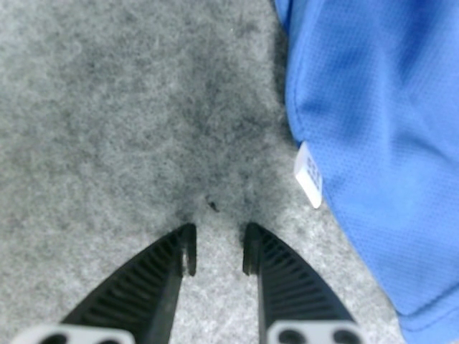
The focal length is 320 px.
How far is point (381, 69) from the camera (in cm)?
11.0
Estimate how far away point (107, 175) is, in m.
0.115
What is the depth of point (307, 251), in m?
0.122
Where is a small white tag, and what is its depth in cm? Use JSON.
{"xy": [308, 174], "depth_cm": 10.6}
